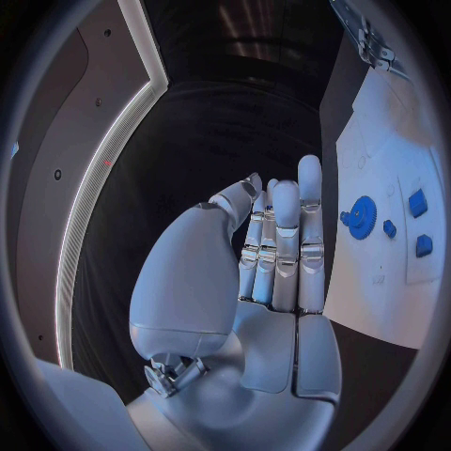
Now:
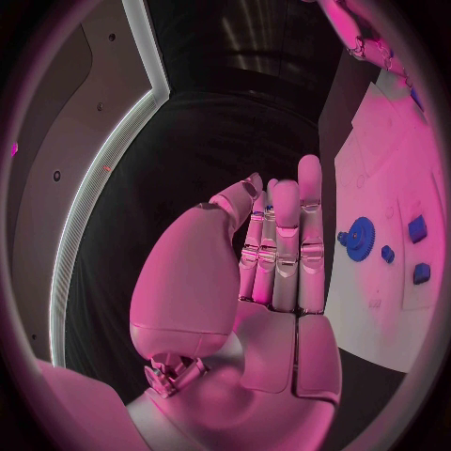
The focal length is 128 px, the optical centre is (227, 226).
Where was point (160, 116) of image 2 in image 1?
[159, 108]
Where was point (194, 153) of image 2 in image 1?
[194, 142]
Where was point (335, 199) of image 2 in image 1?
[337, 182]
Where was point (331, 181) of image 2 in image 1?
[332, 165]
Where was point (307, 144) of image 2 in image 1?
[309, 129]
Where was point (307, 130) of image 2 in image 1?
[308, 116]
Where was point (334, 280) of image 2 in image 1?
[337, 260]
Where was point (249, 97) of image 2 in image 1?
[249, 84]
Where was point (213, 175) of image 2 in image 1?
[215, 162]
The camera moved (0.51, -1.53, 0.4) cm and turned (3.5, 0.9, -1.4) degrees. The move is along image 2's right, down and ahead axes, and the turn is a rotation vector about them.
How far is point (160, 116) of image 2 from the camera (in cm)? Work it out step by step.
In image 1: (159, 108)
Lens distortion: too large to triangulate
Depth by eye: about 101.8 cm
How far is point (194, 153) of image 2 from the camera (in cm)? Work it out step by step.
In image 1: (194, 142)
Lens distortion: too large to triangulate
Depth by eye: about 76.0 cm
